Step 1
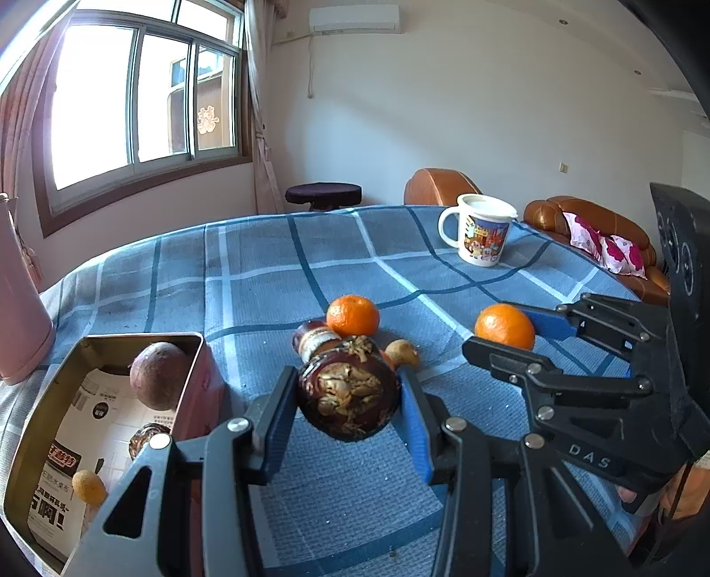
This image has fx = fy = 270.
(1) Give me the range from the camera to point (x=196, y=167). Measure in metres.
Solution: 1.35
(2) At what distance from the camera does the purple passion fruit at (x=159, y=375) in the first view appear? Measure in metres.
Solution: 0.14
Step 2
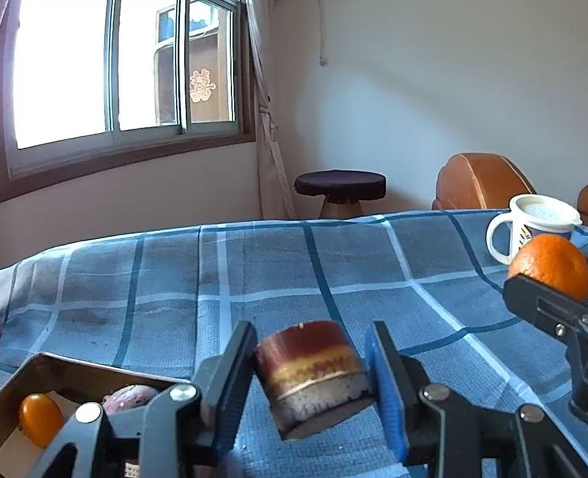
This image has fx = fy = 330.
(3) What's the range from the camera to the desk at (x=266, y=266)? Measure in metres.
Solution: 0.35
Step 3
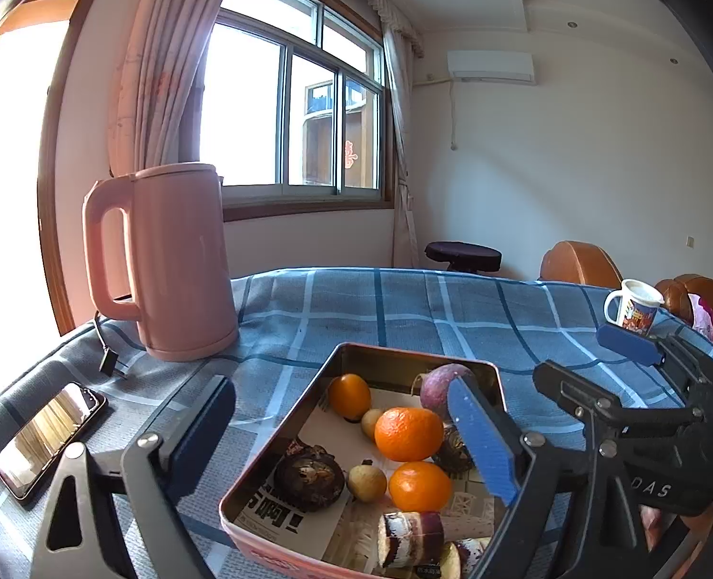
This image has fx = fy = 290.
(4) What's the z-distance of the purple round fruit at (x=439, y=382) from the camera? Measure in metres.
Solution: 0.21
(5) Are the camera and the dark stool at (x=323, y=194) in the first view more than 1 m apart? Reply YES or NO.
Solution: YES
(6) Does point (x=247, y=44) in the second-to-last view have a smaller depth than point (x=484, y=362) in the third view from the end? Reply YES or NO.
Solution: NO
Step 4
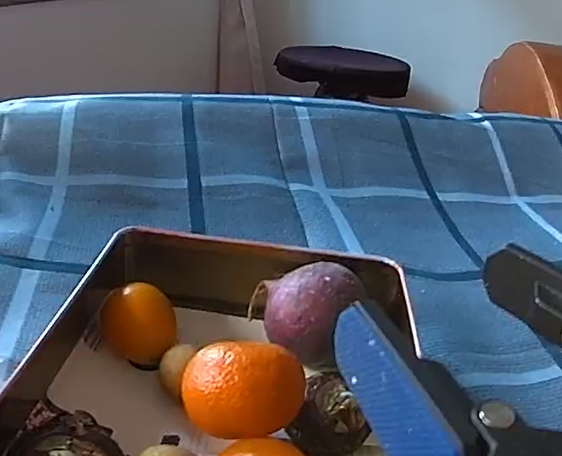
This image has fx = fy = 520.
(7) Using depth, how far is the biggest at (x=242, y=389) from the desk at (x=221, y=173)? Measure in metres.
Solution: 0.25
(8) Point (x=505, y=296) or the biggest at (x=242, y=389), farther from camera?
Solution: biggest at (x=242, y=389)
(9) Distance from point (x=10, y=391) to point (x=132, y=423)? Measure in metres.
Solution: 0.06
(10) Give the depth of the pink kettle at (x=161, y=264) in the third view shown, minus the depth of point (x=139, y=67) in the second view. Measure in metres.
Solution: -1.08
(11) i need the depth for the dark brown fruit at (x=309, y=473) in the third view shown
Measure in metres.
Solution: 0.14
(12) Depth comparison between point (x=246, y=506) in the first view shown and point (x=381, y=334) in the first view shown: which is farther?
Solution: point (x=381, y=334) in the first view shown
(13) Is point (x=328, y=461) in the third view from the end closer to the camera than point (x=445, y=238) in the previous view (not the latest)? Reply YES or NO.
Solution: YES
